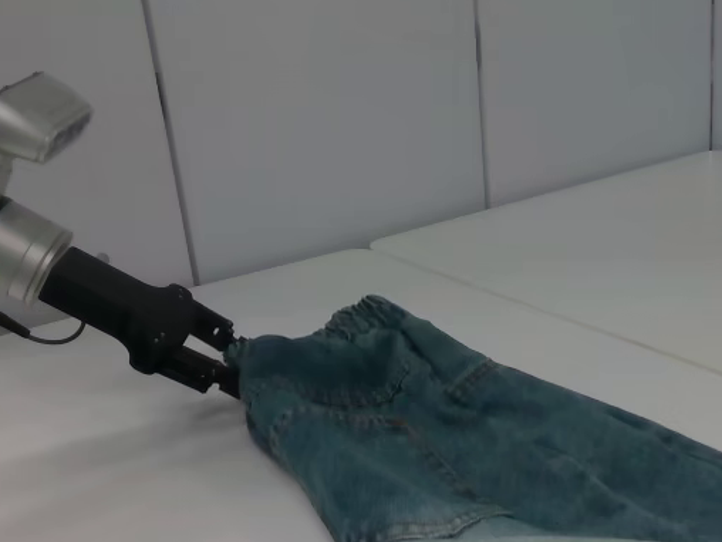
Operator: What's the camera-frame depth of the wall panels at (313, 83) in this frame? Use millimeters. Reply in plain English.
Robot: Measured from the camera, the wall panels at (313, 83) are 881 mm away.
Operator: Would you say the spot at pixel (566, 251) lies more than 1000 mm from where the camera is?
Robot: No.
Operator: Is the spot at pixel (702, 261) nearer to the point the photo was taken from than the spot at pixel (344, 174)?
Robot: Yes.
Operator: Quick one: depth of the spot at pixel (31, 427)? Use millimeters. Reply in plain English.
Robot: The estimated depth of the spot at pixel (31, 427) from the camera is 613 mm.
